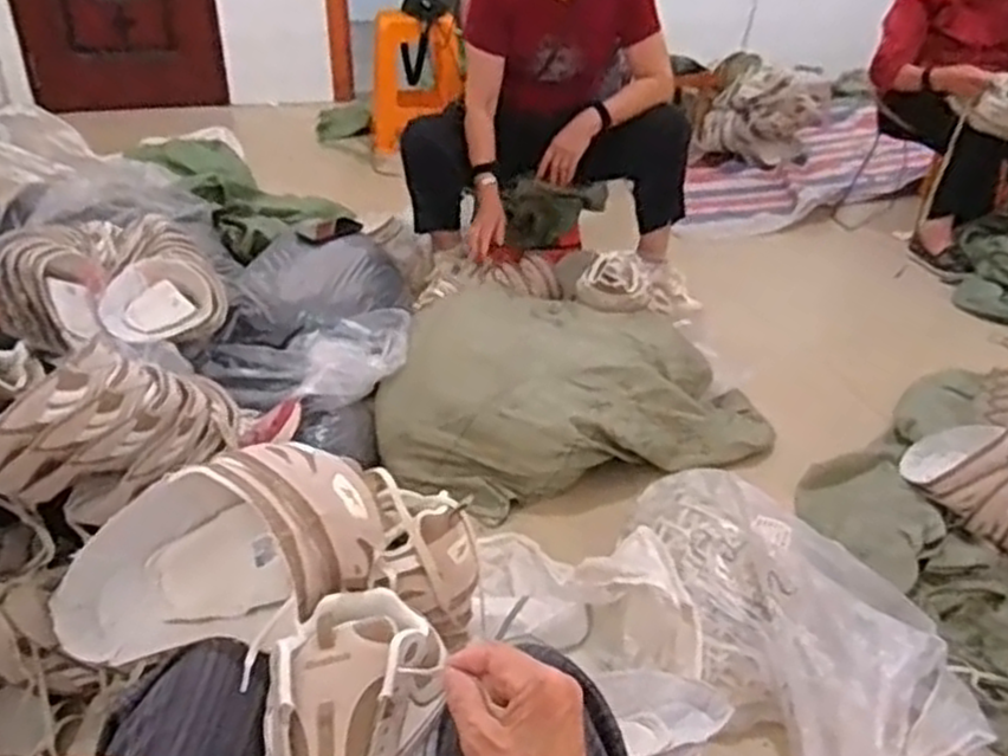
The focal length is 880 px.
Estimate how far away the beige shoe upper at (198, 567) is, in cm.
70.5
